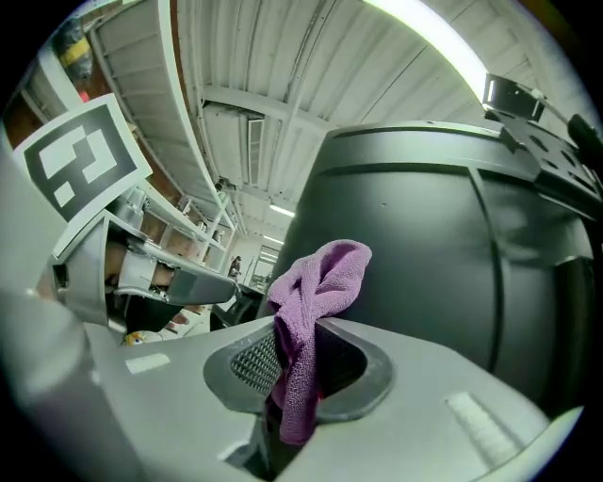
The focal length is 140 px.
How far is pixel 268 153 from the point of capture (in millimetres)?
1904

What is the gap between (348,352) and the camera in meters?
0.062

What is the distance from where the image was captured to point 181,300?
79mm

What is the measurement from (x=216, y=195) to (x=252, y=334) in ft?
5.399

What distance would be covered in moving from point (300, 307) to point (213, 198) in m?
1.679

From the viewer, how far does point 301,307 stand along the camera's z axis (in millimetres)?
91

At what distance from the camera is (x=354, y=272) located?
0.113m

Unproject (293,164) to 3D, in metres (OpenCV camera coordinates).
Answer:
(-0.124, -1.219, 2.033)

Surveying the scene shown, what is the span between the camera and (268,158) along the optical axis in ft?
6.595

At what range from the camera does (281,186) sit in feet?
8.685

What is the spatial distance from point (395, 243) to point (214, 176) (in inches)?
106.26

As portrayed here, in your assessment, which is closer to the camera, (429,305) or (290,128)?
(429,305)

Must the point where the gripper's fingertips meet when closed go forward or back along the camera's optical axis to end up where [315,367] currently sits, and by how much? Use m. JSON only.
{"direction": "back", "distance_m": 0.028}

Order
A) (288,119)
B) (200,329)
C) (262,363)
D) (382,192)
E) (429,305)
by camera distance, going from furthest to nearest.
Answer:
(200,329)
(288,119)
(382,192)
(429,305)
(262,363)

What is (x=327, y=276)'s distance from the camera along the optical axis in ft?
0.366

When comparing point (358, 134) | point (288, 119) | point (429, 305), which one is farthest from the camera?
point (288, 119)

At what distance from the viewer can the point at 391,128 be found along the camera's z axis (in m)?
0.221

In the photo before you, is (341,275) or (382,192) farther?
(382,192)

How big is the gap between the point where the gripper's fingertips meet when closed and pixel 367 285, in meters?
0.078

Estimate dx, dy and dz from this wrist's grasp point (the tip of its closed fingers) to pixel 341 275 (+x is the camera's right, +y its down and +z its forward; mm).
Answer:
(39, -27, 5)

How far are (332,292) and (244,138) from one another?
78.50 inches

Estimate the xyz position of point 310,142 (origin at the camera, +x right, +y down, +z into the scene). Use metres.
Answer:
(0.113, -1.285, 1.598)

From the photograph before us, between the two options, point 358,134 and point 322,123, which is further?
point 322,123

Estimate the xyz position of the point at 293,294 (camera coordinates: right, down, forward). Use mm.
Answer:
(-6, 36, 98)

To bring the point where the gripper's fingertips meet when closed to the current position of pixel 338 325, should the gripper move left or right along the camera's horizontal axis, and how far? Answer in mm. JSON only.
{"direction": "right", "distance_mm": 31}

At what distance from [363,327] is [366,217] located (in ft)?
0.416

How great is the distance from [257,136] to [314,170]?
5.390 feet
